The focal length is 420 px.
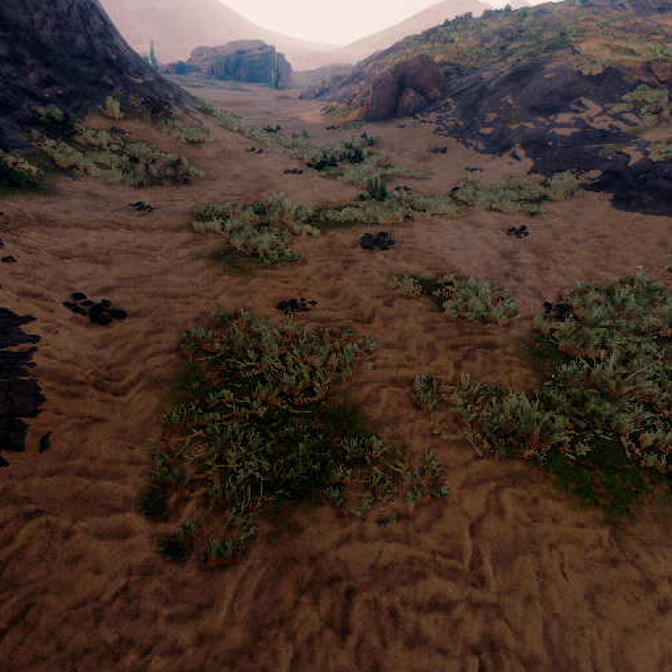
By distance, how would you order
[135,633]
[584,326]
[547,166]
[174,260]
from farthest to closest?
[547,166] → [174,260] → [584,326] → [135,633]

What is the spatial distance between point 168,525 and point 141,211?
691 centimetres

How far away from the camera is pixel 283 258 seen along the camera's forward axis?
6490 mm

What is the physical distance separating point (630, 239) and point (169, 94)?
14.8 metres

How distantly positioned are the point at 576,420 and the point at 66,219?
7493mm

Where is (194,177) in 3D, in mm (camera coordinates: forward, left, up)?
(10435, 3434, 3849)

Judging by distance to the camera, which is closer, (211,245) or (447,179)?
(211,245)

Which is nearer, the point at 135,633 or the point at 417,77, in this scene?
the point at 135,633

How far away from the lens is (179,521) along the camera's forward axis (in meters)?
2.71

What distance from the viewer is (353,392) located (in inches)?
156

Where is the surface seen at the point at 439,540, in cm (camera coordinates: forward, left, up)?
(274, -69, -136)

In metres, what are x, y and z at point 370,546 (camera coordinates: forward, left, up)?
(2.66, -0.23, -1.35)

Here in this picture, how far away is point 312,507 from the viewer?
113 inches

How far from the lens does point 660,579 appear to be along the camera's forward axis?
2.62 metres

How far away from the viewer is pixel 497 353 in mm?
4764

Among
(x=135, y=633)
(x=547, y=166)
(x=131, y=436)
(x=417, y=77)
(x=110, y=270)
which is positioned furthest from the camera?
(x=417, y=77)

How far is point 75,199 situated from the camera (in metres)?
7.51

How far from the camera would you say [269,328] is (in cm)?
477

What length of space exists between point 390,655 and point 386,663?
4 cm

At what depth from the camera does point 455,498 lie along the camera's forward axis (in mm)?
3037

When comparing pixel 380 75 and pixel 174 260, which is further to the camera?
pixel 380 75

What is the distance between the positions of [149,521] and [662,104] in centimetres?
1642

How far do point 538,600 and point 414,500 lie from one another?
932mm
